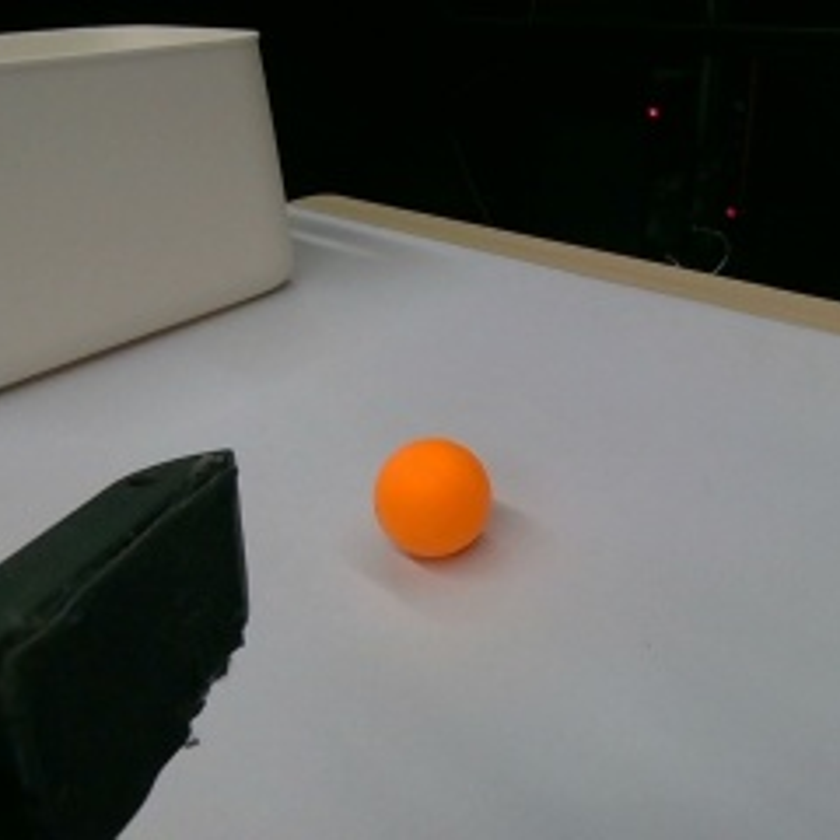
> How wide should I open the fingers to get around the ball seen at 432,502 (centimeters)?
3.8
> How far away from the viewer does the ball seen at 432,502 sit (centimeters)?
24.4
